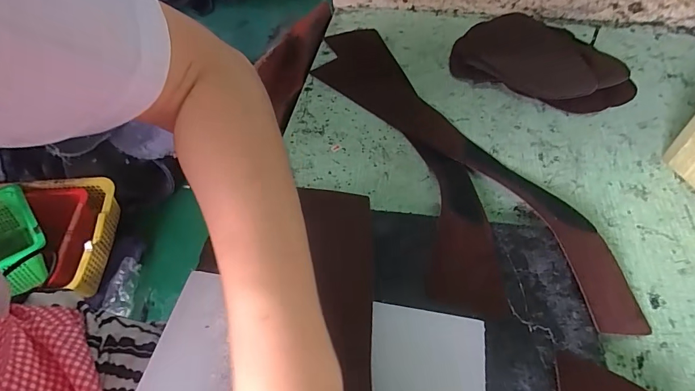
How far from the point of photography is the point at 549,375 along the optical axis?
24.6 centimetres

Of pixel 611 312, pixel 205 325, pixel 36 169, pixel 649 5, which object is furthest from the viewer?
pixel 36 169

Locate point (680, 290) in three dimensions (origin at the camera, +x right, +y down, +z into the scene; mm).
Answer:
(262, 74, 302)

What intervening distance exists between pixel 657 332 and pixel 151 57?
0.385 m

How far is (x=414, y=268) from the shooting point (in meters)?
0.294

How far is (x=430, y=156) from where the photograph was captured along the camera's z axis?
0.386 m

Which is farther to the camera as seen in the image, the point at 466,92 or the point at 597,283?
the point at 466,92

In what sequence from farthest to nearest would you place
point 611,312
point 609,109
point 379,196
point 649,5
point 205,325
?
point 649,5
point 609,109
point 379,196
point 611,312
point 205,325

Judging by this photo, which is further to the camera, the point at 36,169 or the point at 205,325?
the point at 36,169

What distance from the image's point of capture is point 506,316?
0.885 feet

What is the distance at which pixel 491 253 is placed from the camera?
11.63 inches

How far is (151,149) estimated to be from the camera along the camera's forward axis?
4.116 feet

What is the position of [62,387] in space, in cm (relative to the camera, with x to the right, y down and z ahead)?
(-23.9, 16.1, 32.2)

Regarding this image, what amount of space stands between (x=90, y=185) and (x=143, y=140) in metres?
0.206

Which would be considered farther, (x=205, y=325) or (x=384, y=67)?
(x=384, y=67)

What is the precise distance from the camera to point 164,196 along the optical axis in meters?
1.282

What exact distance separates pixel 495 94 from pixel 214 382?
1.320 feet

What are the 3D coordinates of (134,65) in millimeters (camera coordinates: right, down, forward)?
(-113, -69, 204)

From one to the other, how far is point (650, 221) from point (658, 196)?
0.033 m

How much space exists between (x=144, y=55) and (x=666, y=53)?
22.98 inches

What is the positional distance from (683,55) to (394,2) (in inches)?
14.78

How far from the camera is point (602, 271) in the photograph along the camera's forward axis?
290 mm

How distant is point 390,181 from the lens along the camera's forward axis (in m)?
0.379
